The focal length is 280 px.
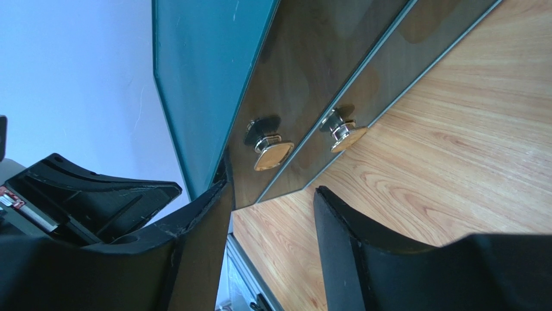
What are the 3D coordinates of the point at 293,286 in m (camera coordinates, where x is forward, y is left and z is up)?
(0.505, -0.039, -0.240)

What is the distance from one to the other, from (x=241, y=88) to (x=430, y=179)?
186 mm

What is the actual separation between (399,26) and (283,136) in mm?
105

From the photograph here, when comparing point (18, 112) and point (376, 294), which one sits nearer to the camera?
point (376, 294)

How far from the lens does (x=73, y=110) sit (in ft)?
1.712

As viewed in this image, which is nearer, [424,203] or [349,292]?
[349,292]

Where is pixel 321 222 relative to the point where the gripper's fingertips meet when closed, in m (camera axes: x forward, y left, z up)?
(-0.030, -0.022, -0.012)

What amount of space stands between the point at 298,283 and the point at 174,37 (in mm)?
429

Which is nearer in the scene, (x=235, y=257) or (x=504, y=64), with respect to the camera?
(x=504, y=64)

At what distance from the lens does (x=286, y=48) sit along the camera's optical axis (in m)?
0.134

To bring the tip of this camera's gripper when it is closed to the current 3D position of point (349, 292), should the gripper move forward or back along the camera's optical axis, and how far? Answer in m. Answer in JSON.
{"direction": "back", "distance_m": 0.073}

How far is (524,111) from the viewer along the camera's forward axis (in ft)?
0.570

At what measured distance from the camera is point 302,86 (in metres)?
0.168

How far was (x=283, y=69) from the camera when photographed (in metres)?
0.147

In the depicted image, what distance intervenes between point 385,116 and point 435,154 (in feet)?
0.188

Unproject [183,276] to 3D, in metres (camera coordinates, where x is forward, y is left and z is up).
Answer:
(0.075, 0.024, -0.033)

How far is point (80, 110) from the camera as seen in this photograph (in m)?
0.527

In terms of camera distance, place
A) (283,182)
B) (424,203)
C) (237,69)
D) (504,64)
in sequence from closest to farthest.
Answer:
(237,69) → (504,64) → (424,203) → (283,182)

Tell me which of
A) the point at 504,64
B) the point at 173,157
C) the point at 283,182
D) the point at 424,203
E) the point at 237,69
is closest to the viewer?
the point at 237,69

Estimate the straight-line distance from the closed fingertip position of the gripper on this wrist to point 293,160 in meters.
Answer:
0.128

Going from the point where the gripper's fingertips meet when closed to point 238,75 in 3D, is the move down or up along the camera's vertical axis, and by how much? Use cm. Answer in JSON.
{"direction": "up", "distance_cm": 6.0}

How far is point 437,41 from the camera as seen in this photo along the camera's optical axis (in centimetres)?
18.6

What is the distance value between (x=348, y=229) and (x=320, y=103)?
0.415 ft

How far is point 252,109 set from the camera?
167mm

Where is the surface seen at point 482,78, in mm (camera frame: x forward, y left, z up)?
(190, -145, 53)

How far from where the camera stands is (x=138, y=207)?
0.268 metres
